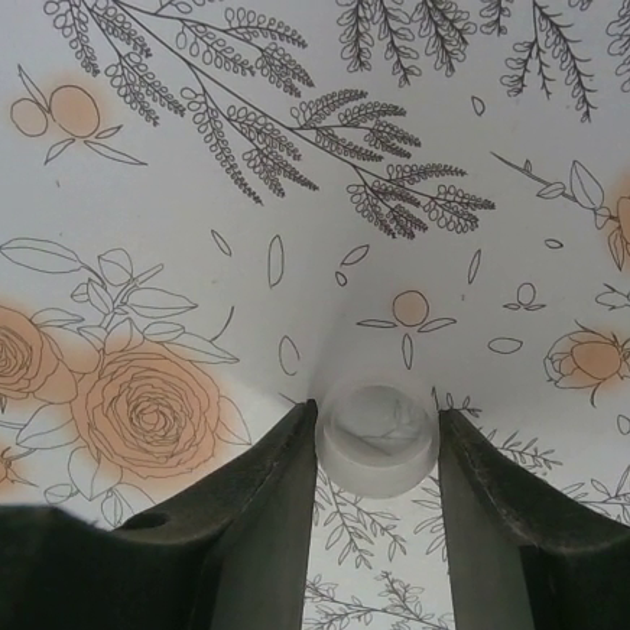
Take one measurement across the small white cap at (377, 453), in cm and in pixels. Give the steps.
Real size ≈ 3.3 cm
Edge pixels: (377, 379), (377, 497)
Apparent size = 497 − 379 = 118 px
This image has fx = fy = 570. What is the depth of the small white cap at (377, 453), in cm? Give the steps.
Distance from the camera = focal length × real size ÷ apparent size = 570 × 3.3 ÷ 118 = 15.9 cm
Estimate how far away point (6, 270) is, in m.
0.142
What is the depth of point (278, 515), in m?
0.090
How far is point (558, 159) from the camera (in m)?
0.128
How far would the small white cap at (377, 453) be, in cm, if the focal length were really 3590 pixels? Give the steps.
Distance from the camera = focal length × real size ÷ apparent size = 3590 × 3.3 ÷ 118 = 100.4 cm
